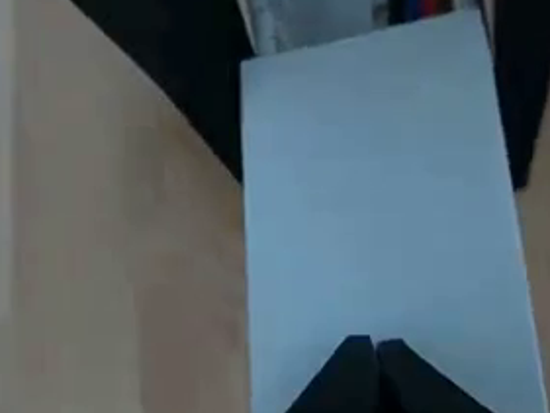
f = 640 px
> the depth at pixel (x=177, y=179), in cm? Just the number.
16.7
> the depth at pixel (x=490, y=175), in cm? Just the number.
10.4
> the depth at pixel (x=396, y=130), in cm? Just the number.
11.0
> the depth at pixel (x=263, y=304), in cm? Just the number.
10.6
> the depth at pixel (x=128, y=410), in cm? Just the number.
15.3
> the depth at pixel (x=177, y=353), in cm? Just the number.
15.4
